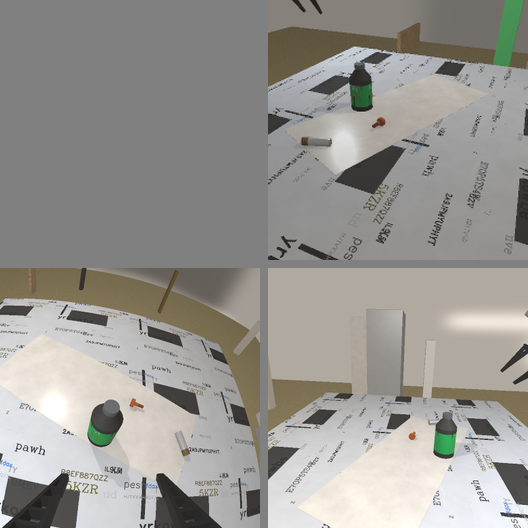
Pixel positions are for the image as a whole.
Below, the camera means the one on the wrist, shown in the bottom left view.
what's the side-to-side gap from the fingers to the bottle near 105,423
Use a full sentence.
Seen from the wrist camera, the bottle near 105,423 is offset from the fingertips by 1.4 centimetres left.
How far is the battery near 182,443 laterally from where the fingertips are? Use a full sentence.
Lining my fingers up with the battery near 182,443 takes a sideways move of 19.1 centimetres right.
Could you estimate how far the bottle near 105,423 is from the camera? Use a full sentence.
Measured from the camera, the bottle near 105,423 is 33.7 centimetres away.
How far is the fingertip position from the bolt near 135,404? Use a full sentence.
The straight-line distance between the gripper tips and the bolt near 135,404 is 36.3 centimetres.
